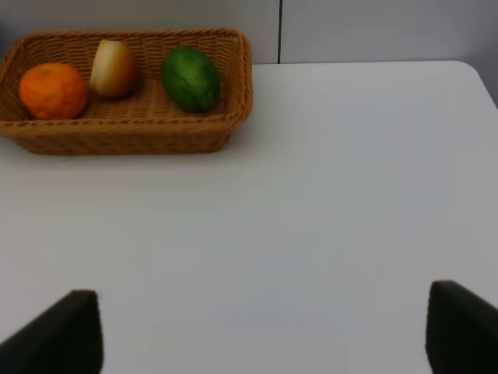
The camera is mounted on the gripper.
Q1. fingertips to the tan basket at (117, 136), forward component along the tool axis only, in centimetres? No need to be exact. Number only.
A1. 39

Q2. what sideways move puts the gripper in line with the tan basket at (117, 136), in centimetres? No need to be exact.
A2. left 14

